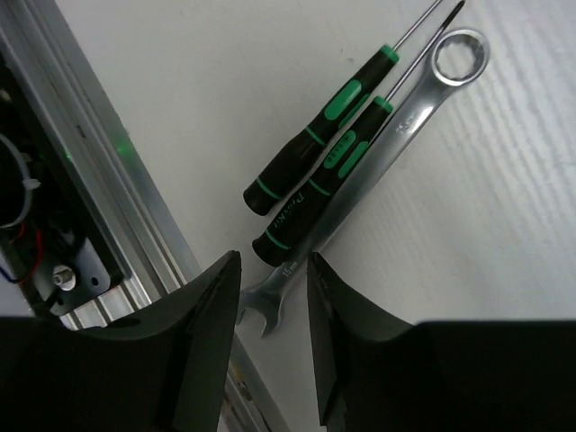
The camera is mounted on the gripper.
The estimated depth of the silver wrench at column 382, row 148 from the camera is 6.5 in.
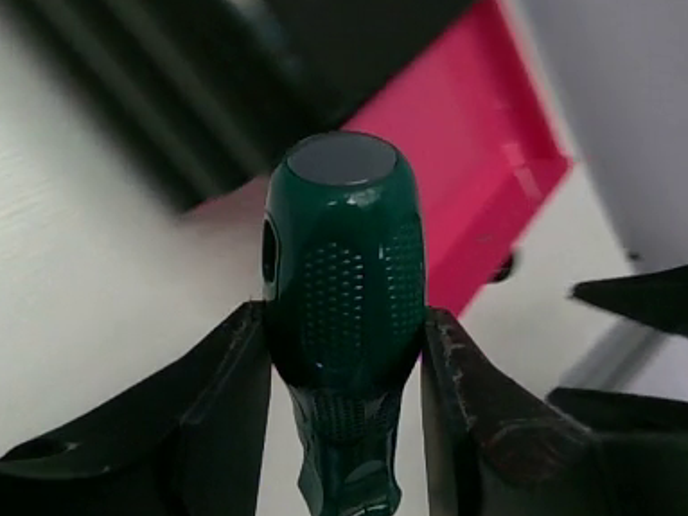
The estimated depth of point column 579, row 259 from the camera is 25.4 in.
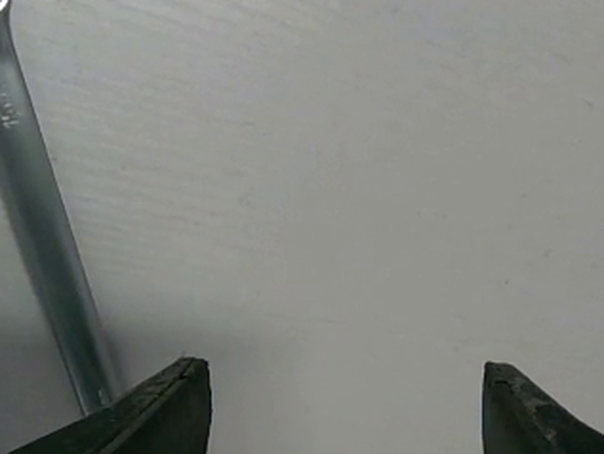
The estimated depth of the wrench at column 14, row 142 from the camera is 8.5 in.
